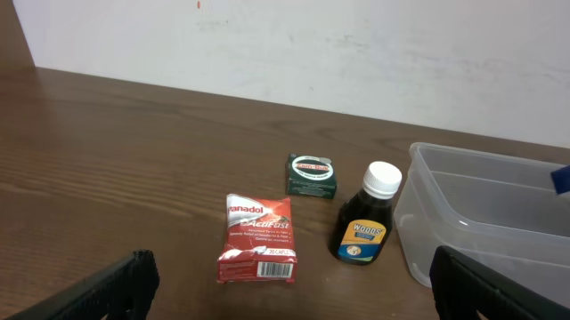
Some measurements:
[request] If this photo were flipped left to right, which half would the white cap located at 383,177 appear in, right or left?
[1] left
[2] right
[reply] 1
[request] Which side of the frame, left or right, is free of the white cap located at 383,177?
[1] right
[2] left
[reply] 2
